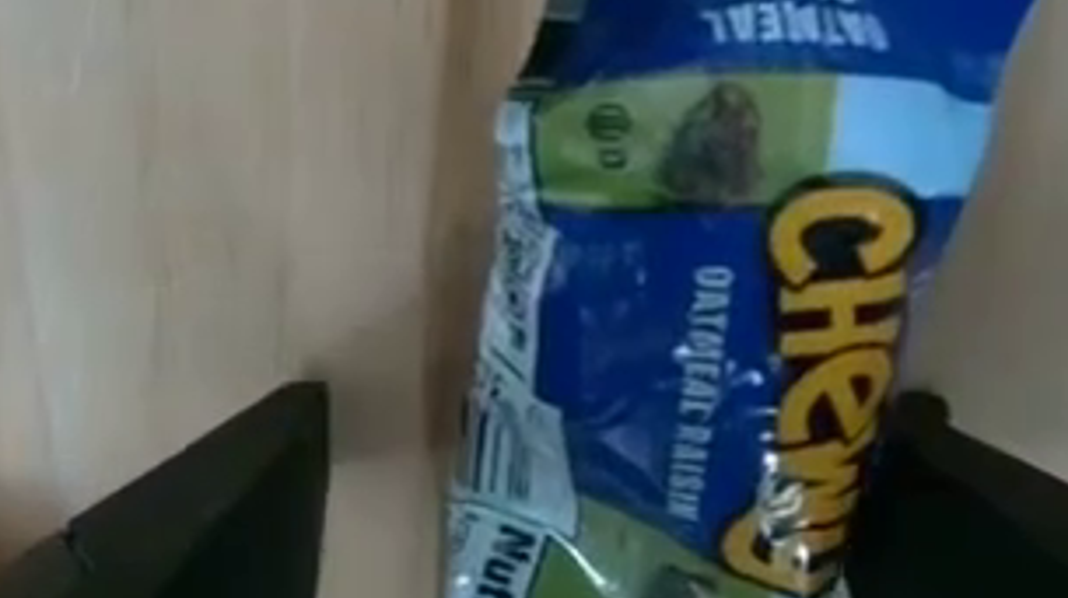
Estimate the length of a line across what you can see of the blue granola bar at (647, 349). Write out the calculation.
True size ~ 3.1 cm
Edges: (484, 292), (877, 430)
Size in the image = sqrt((877 - 484)**2 + (430 - 292)**2) = 417 px
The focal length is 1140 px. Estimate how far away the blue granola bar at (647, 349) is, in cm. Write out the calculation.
Depth = focal length * true size / size in the image = 1140 * 3.1 / 417 = 8.5 cm
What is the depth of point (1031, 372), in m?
0.100
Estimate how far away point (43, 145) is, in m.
0.095
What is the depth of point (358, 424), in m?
0.105
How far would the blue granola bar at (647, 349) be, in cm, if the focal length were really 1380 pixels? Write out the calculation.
Depth = focal length * true size / size in the image = 1380 * 3.1 / 417 = 10.3 cm
